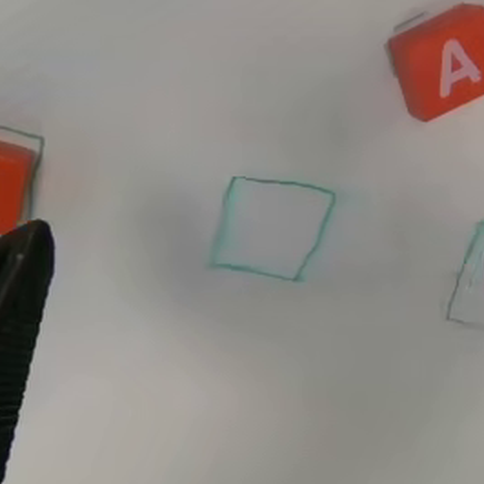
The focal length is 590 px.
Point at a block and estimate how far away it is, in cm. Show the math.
Pixel: (443, 53)
Edge pixels: (428, 20), (467, 103)
Size in the image = √((467 − 428)² + (103 − 20)²) = 92 px
Physical size ≈ 3.1 cm
Depth = focal length × physical size / size in the image = 590 × 3.1 / 92 = 19.9 cm
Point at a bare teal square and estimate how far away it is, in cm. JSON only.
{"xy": [241, 181], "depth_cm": 22.5}
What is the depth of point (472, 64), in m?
0.199
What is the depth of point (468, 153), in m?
0.231
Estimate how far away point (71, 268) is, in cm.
23.3
